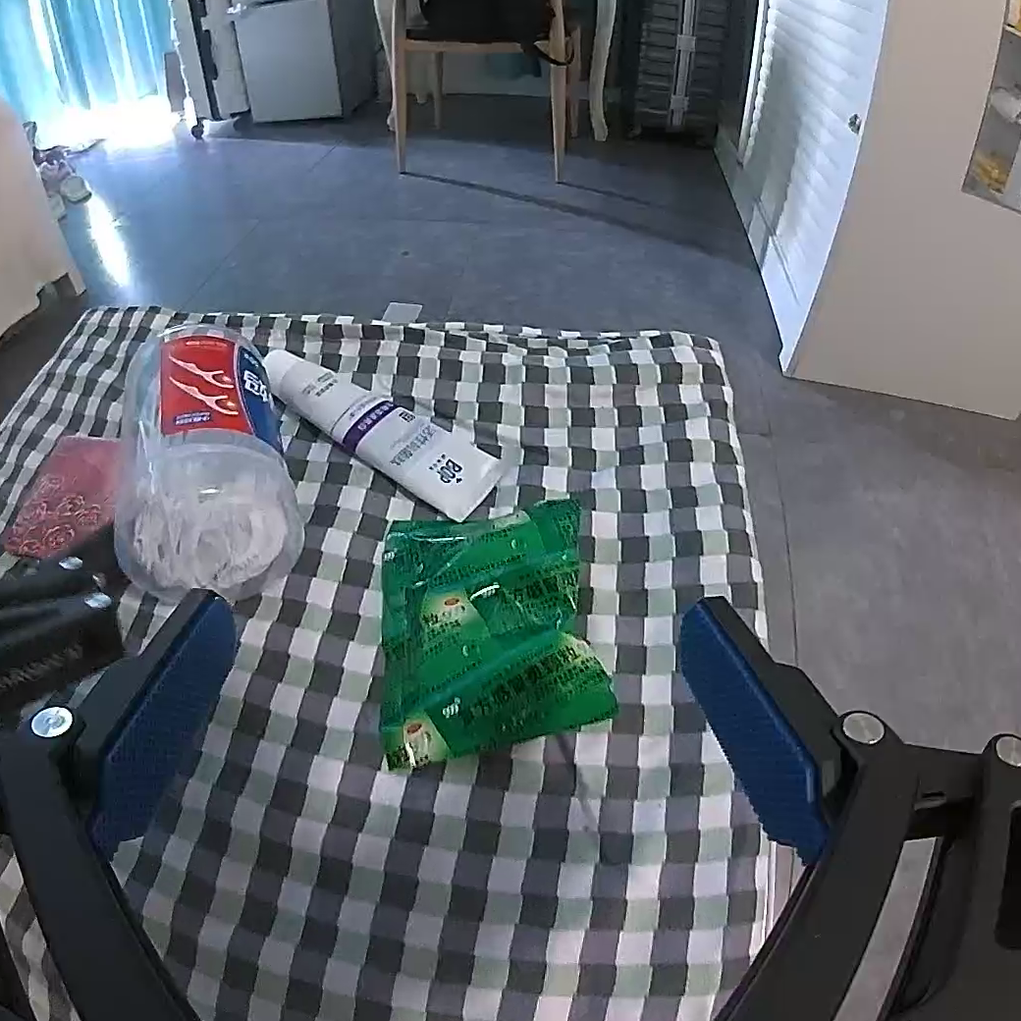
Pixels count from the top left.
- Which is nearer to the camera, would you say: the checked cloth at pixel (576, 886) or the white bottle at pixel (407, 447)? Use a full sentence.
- Of the checked cloth at pixel (576, 886) and the white bottle at pixel (407, 447), the lower depth value goes to the checked cloth.
